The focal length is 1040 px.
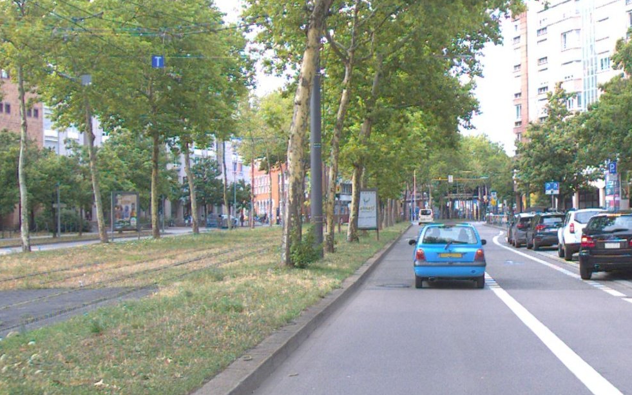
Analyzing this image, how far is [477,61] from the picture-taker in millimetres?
48602

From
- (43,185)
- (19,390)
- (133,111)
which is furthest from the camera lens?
(43,185)

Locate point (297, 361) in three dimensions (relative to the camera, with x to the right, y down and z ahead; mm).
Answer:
(-181, 1624, 10926)

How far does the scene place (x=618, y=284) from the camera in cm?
2287

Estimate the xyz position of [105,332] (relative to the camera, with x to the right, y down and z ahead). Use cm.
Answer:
(-243, 150, 1247)

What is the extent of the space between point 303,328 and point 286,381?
3.17 meters

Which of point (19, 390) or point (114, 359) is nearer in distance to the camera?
point (19, 390)

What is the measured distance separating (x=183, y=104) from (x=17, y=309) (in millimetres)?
42260

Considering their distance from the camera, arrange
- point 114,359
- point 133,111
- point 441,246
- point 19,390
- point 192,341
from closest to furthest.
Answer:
point 19,390, point 114,359, point 192,341, point 441,246, point 133,111

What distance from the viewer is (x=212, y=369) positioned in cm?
907

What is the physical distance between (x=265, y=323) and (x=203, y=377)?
4467 mm

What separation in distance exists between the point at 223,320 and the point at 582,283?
12186 mm

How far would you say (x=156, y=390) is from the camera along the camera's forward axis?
310 inches

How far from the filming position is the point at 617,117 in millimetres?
35768

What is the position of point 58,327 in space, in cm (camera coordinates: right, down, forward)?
(-357, 173, 1510)

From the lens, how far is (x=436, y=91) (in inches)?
2273

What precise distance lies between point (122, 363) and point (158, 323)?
357 centimetres

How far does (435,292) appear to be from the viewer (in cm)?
2103

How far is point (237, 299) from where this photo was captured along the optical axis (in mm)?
16916

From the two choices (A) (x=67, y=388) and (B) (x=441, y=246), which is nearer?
(A) (x=67, y=388)

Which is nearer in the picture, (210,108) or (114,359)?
(114,359)

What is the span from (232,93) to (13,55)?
30.1m

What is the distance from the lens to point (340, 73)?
43663 millimetres
